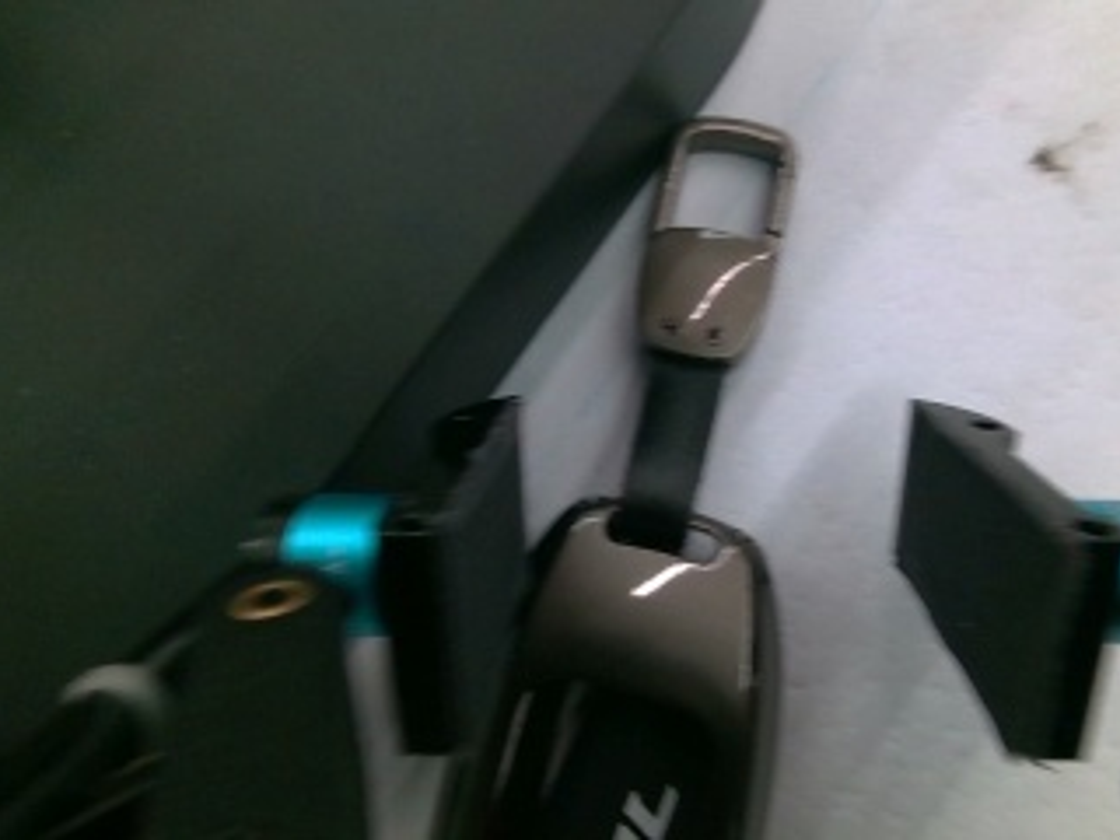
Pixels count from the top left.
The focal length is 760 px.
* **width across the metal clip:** 2.0 centimetres
